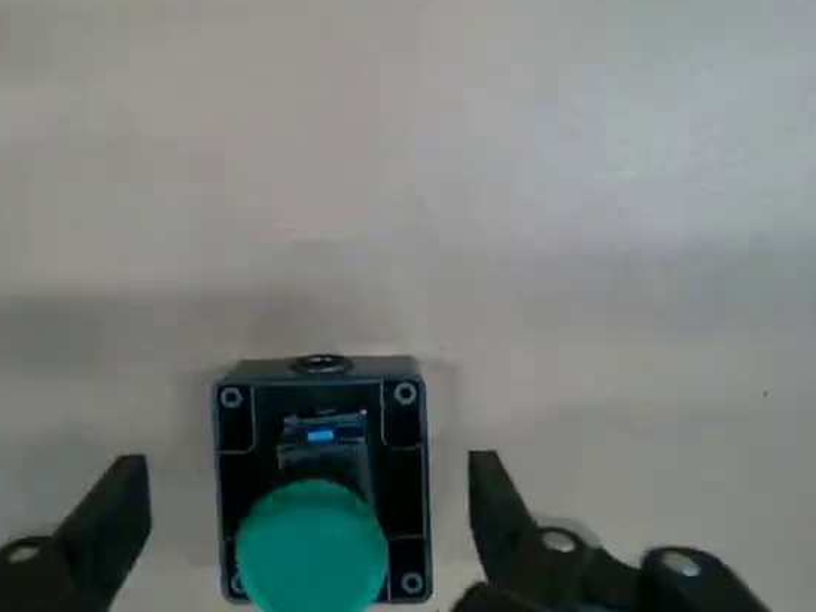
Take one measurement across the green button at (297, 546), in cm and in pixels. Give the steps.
True span: about 4.2 cm
Edge pixels: (237, 546), (386, 546)
Apparent span = 386 - 237 = 149 px
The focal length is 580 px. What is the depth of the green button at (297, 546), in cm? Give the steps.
Depth = focal length * true span / apparent span = 580 * 4.2 / 149 = 16.3 cm
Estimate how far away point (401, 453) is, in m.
0.19
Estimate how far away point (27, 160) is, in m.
0.23
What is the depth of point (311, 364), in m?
0.21
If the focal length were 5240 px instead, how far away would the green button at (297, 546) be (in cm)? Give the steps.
Depth = focal length * true span / apparent span = 5240 * 4.2 / 149 = 147.7 cm
